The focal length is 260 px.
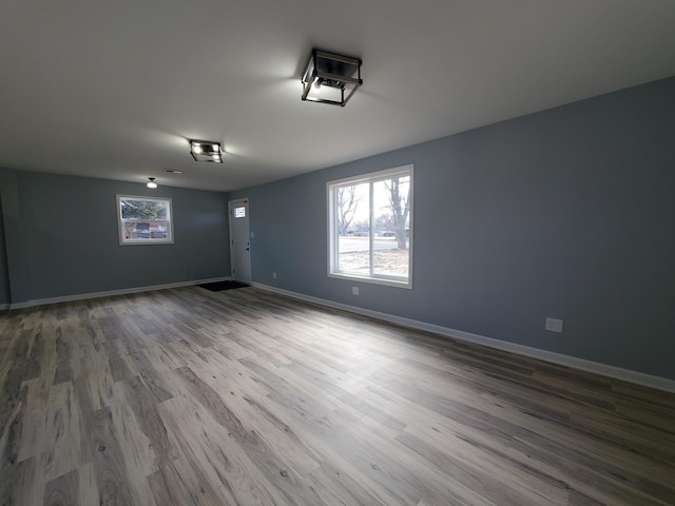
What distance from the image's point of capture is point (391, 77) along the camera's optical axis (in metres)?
1.96

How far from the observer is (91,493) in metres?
1.31

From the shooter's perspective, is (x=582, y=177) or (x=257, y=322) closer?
(x=582, y=177)

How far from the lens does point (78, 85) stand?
200 cm

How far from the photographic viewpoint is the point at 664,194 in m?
2.06

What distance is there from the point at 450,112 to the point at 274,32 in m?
1.78

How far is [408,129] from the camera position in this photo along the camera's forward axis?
2926 mm

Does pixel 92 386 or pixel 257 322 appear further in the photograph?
pixel 257 322

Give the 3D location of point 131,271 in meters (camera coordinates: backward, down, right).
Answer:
(-5.84, 0.41, -4.61)

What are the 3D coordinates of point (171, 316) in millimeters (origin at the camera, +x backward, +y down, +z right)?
(-4156, 1014, -2639)

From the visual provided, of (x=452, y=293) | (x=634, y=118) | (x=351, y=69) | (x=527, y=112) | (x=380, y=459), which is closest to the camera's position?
(x=380, y=459)

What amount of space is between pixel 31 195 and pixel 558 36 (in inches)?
298

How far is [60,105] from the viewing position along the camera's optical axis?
90.0 inches

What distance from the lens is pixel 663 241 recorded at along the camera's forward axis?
6.81 ft

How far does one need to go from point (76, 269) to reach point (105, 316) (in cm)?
195

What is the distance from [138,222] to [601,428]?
305 inches

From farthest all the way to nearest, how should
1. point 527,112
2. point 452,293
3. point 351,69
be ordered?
1. point 452,293
2. point 527,112
3. point 351,69

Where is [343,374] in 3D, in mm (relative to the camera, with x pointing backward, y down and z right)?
(-2416, 1125, 54)

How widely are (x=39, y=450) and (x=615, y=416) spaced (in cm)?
375

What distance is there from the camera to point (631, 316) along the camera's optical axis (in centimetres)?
221

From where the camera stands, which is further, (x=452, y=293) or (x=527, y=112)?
(x=452, y=293)

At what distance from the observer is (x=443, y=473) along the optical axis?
1.42 m

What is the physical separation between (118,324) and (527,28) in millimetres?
5395
